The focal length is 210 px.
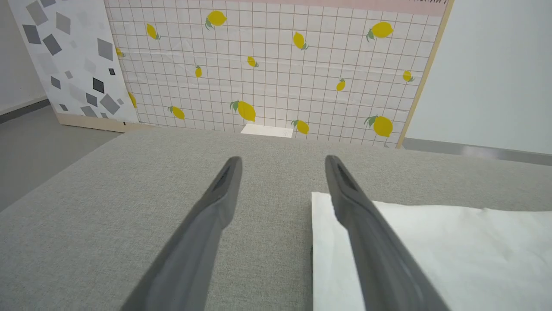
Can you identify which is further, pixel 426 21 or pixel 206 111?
pixel 206 111

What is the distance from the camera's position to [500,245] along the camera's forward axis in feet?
0.757

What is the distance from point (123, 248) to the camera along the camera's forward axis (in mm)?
217

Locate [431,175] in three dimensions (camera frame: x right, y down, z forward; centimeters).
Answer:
(25.2, 4.3, 33.7)

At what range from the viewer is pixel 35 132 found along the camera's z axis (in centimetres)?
110.0

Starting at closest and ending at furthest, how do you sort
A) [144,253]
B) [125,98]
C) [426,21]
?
[144,253] → [426,21] → [125,98]

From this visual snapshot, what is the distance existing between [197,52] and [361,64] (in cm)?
62.0

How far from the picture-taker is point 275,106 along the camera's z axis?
2.934ft

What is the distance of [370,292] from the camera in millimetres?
60

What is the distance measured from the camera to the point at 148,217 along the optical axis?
25.1cm

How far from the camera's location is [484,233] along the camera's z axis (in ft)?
0.795

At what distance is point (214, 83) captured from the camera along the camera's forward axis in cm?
88.7

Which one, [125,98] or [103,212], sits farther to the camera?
[125,98]

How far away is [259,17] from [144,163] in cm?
63.9

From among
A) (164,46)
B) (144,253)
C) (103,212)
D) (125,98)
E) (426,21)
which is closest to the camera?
(144,253)

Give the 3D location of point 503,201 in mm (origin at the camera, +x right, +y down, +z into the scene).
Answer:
(333, 77, 294)

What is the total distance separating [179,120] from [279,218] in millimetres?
909

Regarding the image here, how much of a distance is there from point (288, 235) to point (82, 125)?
1.389 m

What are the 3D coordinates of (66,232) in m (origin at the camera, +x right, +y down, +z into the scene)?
(-0.235, 0.094, 0.231)

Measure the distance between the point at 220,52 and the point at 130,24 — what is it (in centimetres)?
37.1

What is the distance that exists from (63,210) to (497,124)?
146.6 cm

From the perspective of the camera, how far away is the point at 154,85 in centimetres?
93.6

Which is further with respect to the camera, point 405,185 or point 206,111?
point 206,111
